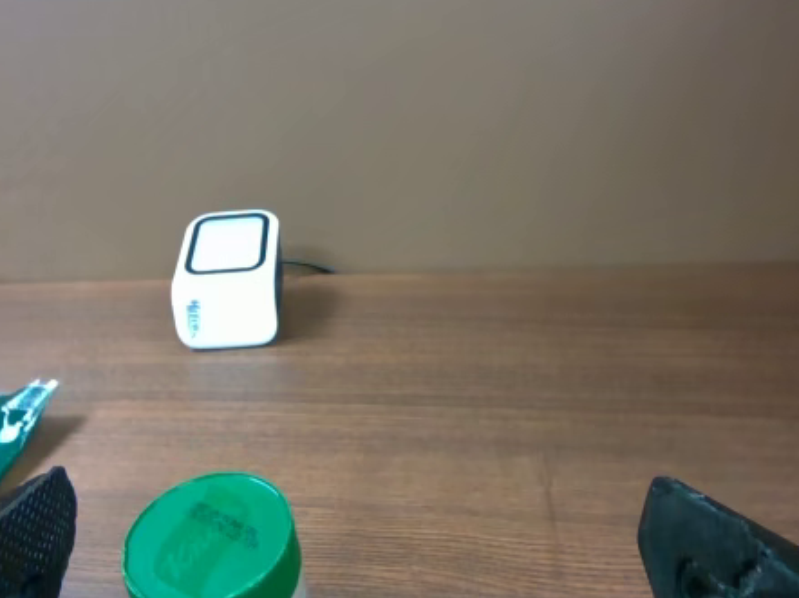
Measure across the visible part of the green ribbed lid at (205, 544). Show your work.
Actual size: about 6.5 cm
Edges: (125, 544), (297, 544)
Apparent size = 297 - 125 = 172 px
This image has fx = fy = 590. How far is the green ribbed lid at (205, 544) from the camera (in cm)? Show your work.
Distance from the camera = focal length * actual size / apparent size = 590 * 6.5 / 172 = 22.3 cm
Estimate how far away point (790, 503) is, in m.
0.319
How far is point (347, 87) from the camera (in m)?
0.563
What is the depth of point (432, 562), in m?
0.301
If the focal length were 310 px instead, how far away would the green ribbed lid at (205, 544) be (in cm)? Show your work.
Distance from the camera = focal length * actual size / apparent size = 310 * 6.5 / 172 = 11.7 cm
